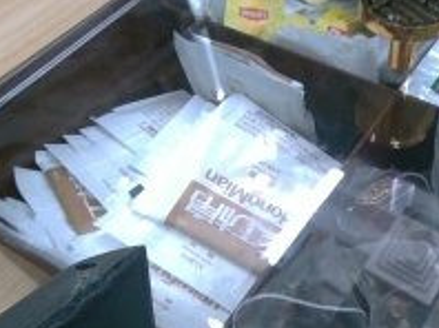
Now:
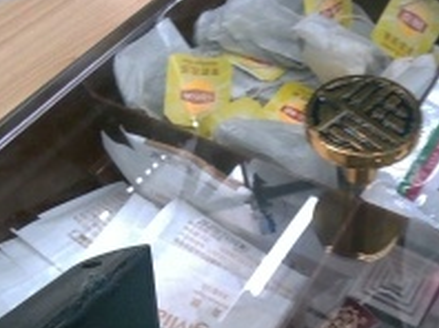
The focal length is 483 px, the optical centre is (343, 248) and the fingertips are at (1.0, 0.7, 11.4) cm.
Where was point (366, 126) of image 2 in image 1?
[412, 6]
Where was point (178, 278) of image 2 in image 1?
[238, 154]
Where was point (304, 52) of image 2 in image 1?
out of view
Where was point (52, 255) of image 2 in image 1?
[125, 140]
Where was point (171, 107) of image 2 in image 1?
[230, 21]
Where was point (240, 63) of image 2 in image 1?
out of view
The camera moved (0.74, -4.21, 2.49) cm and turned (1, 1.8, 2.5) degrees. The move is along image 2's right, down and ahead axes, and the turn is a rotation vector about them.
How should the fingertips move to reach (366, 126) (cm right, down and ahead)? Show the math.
Same point in image 1: (412, 6)
Lens distortion: small
Without the rotation = (412, 6) rotated by (-1, -1.8, -2.5) degrees = (386, 15)
Shift in y = 15 − 126 = -111 px
Pixels from centre = 15 − 248 = -233 px
Depth = (focal length × move down − pixels from centre × move ahead) ÷ shift = (483 × (-4.21) − (-233) × 2.49) ÷ (-111) = (-2033.43 − (-580.17)) ÷ (-111) = -1453.26 ÷ (-111) = 13.1 cm
Right of the camera = (x − centre x) × depth ÷ focal length = (366 − 343) × 13.1 ÷ 483 = 0.6 cm
Down from the camera = (y − centre y) × depth ÷ focal length = (126 − 248) × 13.1 ÷ 483 = -3.3 cm
From the fingertips = (right, down, depth) − fingertips = (0.6, -3.3, 13.1) − (1.0, 0.7, 11.4) = (-0.4, -4.0, 1.7) cm
Between the fingers? no
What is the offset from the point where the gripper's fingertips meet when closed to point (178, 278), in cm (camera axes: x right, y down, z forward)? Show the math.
Same point in image 1: (238, 154)
Lens distortion: small
Without the rotation = (238, 154) rotated by (-1, -1.8, -2.5) degrees = (219, 167)
Shift in y = 167 − 278 = -111 px
Pixels from centre = 167 − 248 = -81 px
Depth = (focal length × move down − pixels from centre × move ahead) ÷ shift = (483 × (-4.21) − (-81) × 2.49) ÷ (-111) = (-2033.43 − (-201.69)) ÷ (-111) = -1831.74 ÷ (-111) = 16.5 cm
Right of the camera = (x − centre x) × depth ÷ focal length = (178 − 343) × 16.5 ÷ 483 = -5.6 cm
Down from the camera = (y − centre y) × depth ÷ focal length = (278 − 248) × 16.5 ÷ 483 = 1.0 cm
From the fingertips = (right, down, depth) − fingertips = (-5.6, 1.0, 16.5) − (1.0, 0.7, 11.4) = (-6.6, 0.3, 5.1) cm
Between the fingers? no
